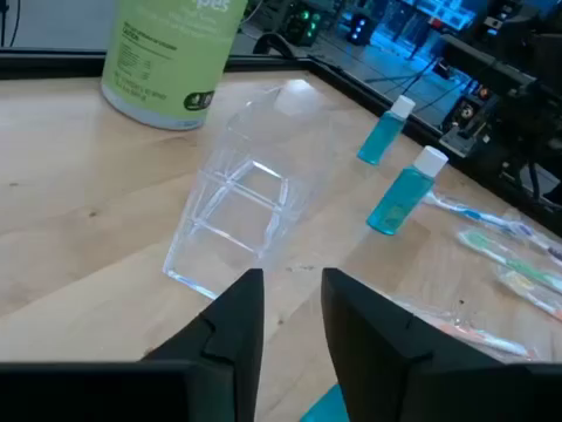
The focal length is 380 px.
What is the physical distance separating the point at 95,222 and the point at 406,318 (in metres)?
0.212

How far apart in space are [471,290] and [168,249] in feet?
0.951

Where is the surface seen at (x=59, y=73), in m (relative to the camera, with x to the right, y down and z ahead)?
(-0.207, -0.128, 0.339)

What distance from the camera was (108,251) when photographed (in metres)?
0.220

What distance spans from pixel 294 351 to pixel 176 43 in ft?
0.820

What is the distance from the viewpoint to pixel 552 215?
0.617 metres

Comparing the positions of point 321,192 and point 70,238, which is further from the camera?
point 321,192

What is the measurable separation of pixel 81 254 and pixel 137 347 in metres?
0.066

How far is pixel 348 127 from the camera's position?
58.5 centimetres

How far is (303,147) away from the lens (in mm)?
445

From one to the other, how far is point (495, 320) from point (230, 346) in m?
0.357

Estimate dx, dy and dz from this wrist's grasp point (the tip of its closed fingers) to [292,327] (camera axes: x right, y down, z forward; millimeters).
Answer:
(4, 53, 129)

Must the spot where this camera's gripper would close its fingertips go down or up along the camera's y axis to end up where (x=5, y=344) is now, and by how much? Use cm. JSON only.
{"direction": "down", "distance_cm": 3.9}

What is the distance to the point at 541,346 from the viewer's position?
1.146ft

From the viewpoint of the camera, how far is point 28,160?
247 millimetres

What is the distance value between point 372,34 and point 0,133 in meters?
5.407

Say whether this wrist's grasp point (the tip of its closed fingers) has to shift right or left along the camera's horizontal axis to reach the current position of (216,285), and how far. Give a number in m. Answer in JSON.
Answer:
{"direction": "left", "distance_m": 0.044}

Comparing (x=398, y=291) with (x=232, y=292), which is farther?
(x=398, y=291)

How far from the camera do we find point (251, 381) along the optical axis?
0.075m

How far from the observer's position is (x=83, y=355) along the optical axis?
169 mm

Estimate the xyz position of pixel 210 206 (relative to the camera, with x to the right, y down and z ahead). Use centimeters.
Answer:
(-5.6, -0.3, 29.4)

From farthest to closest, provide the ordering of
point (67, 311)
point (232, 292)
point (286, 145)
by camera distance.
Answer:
point (286, 145) → point (67, 311) → point (232, 292)

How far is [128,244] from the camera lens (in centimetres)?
23.1

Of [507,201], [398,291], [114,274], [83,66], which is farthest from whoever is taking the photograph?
[507,201]

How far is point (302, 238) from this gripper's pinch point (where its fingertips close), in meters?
0.207

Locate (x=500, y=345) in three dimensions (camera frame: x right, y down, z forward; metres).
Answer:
(0.175, 0.108, 0.312)

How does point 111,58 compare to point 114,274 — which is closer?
point 114,274
